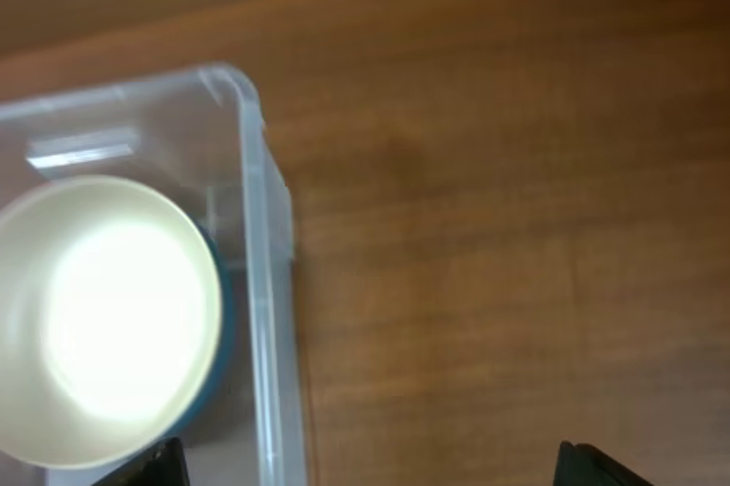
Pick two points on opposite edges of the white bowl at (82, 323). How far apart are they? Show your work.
Actual span ≈ 20.0 cm
Edges: (83, 177), (83, 467)
Apparent span = 467 - 177 = 290 px
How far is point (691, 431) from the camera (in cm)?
37.2
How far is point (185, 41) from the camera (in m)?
0.498
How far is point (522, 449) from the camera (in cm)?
38.2
